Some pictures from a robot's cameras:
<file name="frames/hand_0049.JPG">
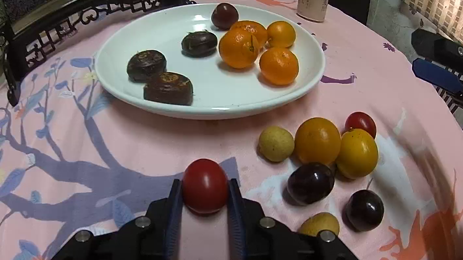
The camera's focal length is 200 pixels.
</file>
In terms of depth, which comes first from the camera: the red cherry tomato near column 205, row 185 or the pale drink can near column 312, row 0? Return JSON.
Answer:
{"answer": "red cherry tomato"}
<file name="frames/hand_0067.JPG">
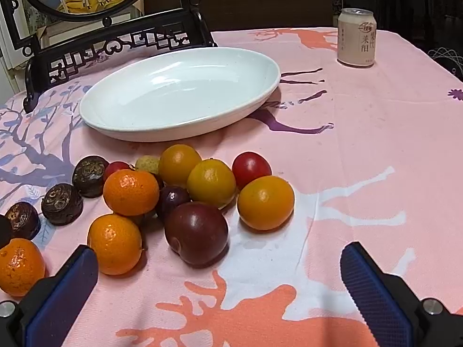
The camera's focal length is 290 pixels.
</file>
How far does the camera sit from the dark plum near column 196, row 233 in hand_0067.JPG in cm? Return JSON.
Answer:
{"answer_cm": 16.8}
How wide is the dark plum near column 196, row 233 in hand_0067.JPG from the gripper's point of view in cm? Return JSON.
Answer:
{"answer_cm": 3.9}
